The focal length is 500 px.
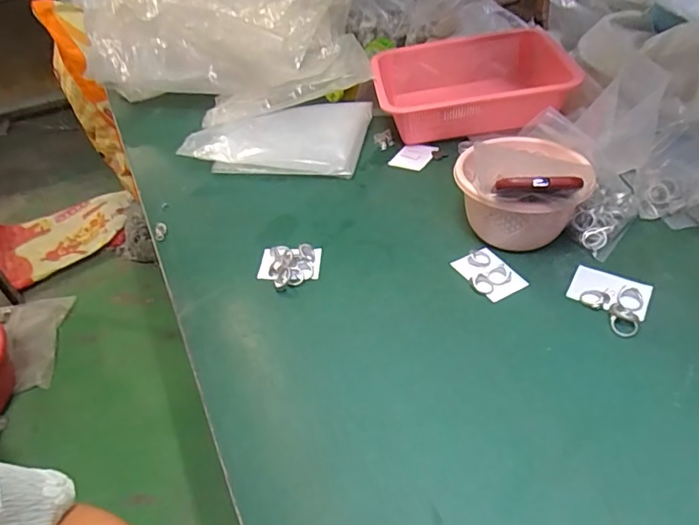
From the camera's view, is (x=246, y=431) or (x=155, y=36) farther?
(x=155, y=36)

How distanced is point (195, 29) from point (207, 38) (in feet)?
0.098

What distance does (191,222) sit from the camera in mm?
682

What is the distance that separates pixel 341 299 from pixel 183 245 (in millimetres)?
235

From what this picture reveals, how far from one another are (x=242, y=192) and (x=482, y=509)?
0.517m

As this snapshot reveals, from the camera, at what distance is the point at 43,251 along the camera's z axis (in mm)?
1871

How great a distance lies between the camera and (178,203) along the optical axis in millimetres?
722

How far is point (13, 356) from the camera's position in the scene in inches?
60.79

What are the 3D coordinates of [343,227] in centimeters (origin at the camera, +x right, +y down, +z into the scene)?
(-0.8, -4.6, 66.4)

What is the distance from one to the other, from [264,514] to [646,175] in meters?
0.619

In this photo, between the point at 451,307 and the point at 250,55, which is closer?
the point at 451,307

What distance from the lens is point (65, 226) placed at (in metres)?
1.945

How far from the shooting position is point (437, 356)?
491 mm

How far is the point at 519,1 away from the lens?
3.566 ft

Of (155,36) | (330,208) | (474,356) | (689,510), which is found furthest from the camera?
(155,36)

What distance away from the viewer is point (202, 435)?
47.93 inches

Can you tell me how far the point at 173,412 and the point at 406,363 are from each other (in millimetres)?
976

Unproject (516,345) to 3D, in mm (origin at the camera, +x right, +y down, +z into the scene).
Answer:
(165, 82, 495)

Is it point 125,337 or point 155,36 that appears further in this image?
point 125,337

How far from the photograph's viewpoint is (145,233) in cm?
173.1

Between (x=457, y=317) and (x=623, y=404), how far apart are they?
16.7 centimetres

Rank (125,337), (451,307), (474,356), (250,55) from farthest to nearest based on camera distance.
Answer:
(125,337), (250,55), (451,307), (474,356)

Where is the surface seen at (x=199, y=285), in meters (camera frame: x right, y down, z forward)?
(-0.176, 0.027, 0.589)
